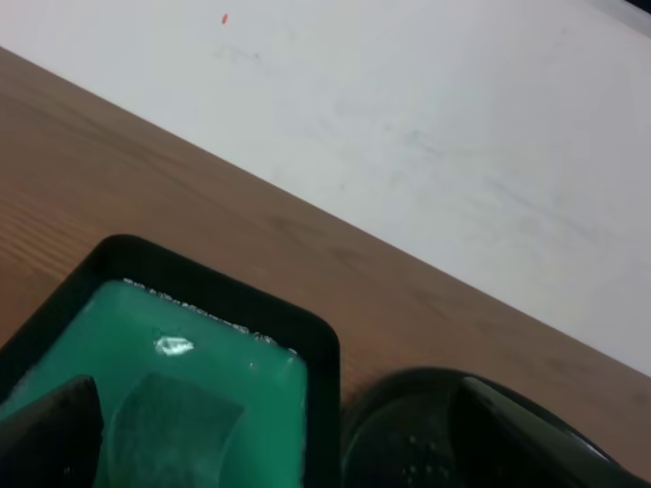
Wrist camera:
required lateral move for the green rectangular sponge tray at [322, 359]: Right.
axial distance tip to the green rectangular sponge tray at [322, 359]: 0.19 meters.
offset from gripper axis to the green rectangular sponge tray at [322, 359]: Right 0.04 meters and down 0.15 meters.
